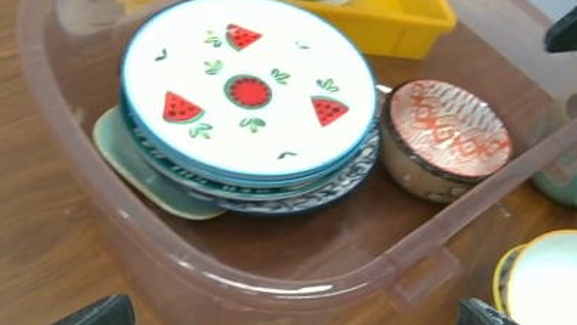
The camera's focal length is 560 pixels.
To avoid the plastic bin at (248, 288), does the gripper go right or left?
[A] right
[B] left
A
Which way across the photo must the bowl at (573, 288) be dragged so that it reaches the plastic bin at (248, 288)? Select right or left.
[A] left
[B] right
A
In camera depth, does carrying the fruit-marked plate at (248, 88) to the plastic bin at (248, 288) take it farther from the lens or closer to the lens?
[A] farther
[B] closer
B
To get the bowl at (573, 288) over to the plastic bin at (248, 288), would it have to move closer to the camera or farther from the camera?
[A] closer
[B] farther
A
